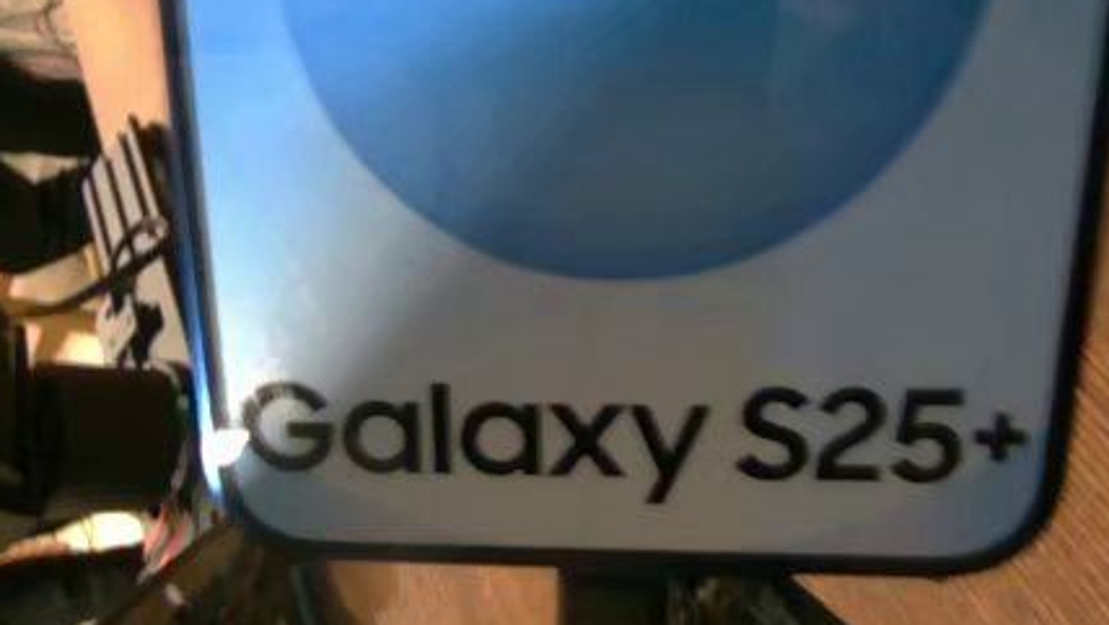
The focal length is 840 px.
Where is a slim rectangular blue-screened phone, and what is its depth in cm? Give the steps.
Position in the image: (643, 45)
Endpoints: (185, 175), (1102, 175)
Span in the image = 1102 - 185 = 917 px
Real span ≈ 7.3 cm
Depth = focal length · real span / span in the image = 840 · 7.3 / 917 = 6.7 cm
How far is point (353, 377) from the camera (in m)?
0.074
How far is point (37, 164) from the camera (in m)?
1.420
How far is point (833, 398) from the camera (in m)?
0.069
